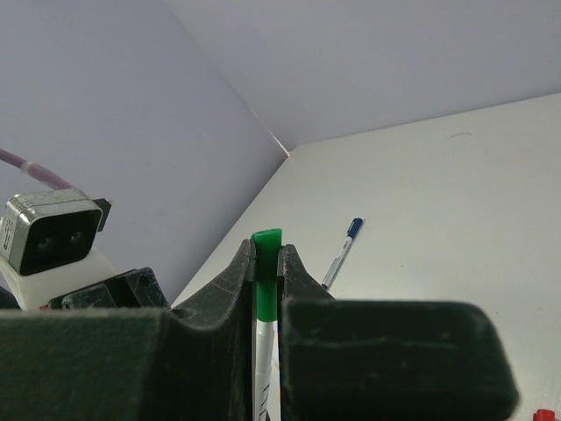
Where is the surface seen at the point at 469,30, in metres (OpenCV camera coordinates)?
(0.278, -0.272, 0.521)

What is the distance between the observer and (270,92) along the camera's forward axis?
880 mm

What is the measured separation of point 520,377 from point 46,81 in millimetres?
874

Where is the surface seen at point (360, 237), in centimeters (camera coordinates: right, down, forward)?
(11.9, 4.7, 55.7)

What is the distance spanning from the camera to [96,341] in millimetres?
32

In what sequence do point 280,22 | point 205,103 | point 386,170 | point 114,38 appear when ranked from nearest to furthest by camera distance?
point 386,170, point 280,22, point 114,38, point 205,103

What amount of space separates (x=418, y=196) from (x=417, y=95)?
235 mm

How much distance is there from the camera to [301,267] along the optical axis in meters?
0.11

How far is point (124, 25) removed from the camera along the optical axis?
76.3 centimetres

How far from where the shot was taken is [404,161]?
2.066ft

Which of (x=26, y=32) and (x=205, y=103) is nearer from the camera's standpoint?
(x=26, y=32)

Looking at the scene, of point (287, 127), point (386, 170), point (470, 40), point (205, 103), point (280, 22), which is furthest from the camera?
point (287, 127)

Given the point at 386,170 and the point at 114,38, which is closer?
the point at 386,170

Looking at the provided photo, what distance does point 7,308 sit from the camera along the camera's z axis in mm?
225

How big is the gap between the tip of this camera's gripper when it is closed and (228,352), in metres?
0.10

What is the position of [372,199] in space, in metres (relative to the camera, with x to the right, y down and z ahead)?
(0.150, -0.015, 0.611)

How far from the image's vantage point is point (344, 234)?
58.8 centimetres

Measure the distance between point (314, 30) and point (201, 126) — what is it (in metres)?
0.37

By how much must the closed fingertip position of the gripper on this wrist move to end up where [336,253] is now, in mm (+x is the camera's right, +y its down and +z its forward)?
(83, 58, 414)

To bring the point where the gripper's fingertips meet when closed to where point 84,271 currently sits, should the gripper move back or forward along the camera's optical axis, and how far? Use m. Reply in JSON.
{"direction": "forward", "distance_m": 0.062}

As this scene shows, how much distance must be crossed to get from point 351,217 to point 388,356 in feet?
1.93

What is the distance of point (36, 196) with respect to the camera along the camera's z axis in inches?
7.33

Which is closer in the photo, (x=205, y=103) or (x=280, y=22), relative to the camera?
(x=280, y=22)

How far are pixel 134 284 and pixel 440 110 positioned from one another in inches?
24.98

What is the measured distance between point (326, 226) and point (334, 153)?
25.1cm

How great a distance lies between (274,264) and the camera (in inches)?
4.45

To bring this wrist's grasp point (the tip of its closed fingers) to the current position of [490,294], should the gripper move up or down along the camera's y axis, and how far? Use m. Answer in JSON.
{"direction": "down", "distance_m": 0.076}
